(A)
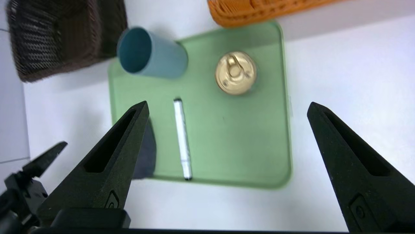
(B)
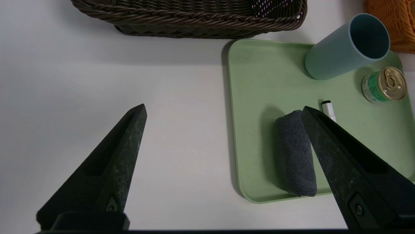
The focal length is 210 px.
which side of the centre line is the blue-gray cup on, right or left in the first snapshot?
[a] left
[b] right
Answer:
[a]
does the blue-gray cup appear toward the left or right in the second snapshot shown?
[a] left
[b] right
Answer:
[b]
